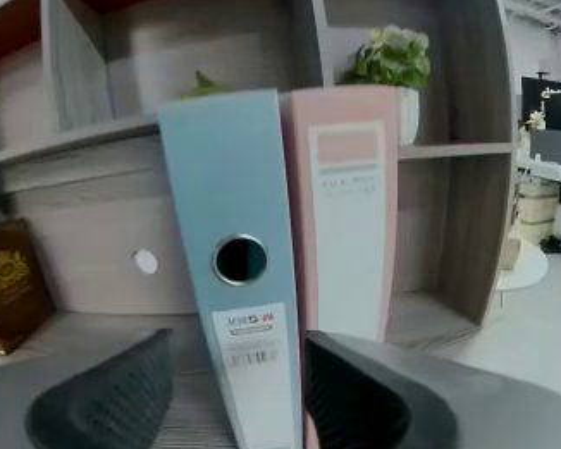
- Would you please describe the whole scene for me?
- Two binders, one light blue and one pink, stand side by side between the dark jaws of a gripper, in front of a grey wood-look shelving unit. A green plant in a white pot sits on a shelf at the upper right, and a dark brown book-like item with a gold emblem is at the left edge. A bright room with a pale floor is visible on the far right.
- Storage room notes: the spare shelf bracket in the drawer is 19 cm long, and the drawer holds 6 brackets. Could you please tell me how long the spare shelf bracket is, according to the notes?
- 19 cm
- Quick one: depth of the light blue binder at pixel (236, 277), in inches? Round it.
- 6 inches
- 5.2 inches — is the brown book at pixel (2, 284) closer than that to the camera? Reply YES or NO.
- NO
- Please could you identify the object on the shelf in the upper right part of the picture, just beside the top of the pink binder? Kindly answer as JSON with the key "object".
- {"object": "potted plant"}
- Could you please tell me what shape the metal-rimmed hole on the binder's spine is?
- The metal-rimmed hole is round.
- Say how far the brown book at pixel (2, 284) is from the light blue binder at pixel (236, 277). Give it in inches. Round it.
- 20 inches
